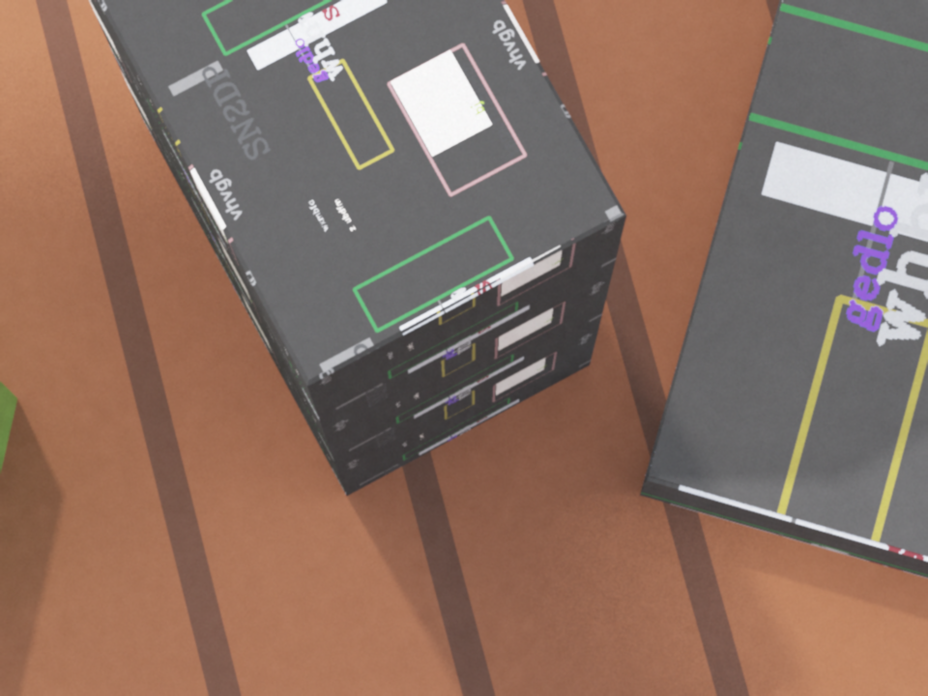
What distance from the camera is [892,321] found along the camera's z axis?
65.3 centimetres

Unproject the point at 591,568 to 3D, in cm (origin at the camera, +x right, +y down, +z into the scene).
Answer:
(3.0, 5.3, 67.3)

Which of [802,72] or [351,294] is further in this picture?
[802,72]

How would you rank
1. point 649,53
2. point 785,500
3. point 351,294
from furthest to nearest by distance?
point 649,53 > point 785,500 > point 351,294

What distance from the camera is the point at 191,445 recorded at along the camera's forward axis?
26.69 inches

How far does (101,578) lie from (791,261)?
17.9cm

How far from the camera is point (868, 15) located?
0.666m

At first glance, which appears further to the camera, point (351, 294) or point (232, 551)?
point (232, 551)

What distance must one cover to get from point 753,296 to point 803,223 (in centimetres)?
2.1

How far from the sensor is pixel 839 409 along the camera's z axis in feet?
2.131

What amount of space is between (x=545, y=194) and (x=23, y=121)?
21.4 centimetres

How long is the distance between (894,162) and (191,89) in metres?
0.204

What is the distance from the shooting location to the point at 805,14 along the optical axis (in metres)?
0.666

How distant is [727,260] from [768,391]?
0.032 m

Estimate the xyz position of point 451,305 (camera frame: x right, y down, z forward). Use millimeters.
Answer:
(-2, -8, 515)

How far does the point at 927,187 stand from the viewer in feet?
2.161

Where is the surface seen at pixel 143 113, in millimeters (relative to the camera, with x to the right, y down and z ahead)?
(-74, -54, 650)

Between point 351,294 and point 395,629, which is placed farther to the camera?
point 395,629

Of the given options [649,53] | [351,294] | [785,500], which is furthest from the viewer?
[649,53]

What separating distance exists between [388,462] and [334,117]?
0.503ft

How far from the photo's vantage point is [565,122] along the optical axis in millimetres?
521

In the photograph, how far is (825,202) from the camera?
0.658 metres

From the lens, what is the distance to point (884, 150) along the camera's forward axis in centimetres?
66.0
